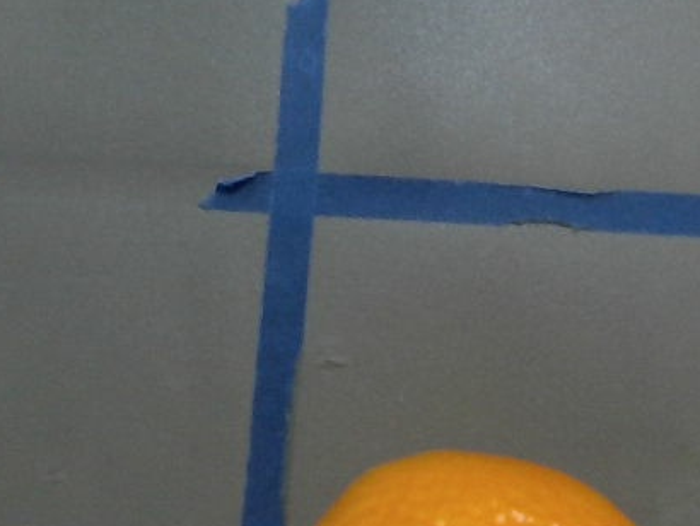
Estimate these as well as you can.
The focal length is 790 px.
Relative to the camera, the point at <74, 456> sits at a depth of 17.4 cm.
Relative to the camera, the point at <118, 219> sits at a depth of 18.1 cm.
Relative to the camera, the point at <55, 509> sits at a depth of 17.3 cm.
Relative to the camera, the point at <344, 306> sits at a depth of 17.8 cm.
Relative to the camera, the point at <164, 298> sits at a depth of 17.8 cm.
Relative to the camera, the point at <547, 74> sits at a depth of 18.5 cm.
